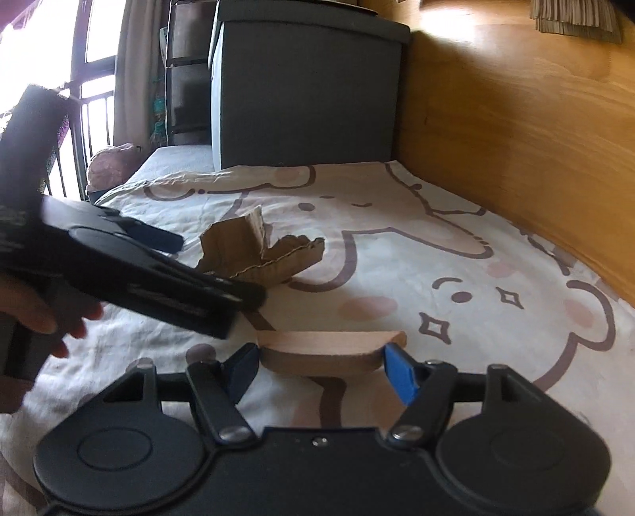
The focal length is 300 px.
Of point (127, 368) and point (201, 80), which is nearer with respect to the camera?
point (127, 368)

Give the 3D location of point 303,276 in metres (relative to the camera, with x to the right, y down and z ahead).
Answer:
(-0.019, 0.000, 0.259)

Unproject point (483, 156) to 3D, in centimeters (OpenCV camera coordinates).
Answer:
(25.3, -19.2, 39.4)

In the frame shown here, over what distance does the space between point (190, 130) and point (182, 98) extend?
15.1 cm

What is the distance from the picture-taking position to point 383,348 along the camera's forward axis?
0.433 feet

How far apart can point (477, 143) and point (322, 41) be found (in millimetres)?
322

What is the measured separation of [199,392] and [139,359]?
0.421 feet

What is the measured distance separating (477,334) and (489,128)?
1.144 feet

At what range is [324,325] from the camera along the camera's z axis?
208 mm

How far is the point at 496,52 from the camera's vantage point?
11.63 inches

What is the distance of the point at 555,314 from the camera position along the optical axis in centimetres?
22.2

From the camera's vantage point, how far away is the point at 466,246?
13.09 inches

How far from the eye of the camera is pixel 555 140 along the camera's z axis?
0.270m

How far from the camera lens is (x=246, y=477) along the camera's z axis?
0.043m

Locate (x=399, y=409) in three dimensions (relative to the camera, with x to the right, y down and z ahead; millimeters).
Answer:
(42, 75, 151)

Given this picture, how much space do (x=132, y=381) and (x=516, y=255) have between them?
1.265 ft

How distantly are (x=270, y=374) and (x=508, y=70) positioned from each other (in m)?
0.493

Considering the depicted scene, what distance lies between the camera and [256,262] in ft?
0.773

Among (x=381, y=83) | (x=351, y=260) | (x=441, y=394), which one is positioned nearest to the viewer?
(x=441, y=394)

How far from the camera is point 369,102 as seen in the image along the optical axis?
503 mm

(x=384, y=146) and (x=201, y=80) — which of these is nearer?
(x=384, y=146)

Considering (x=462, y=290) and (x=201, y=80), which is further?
(x=201, y=80)

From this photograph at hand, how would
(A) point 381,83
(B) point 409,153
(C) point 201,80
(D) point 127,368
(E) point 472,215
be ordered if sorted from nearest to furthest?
(D) point 127,368 → (E) point 472,215 → (A) point 381,83 → (B) point 409,153 → (C) point 201,80
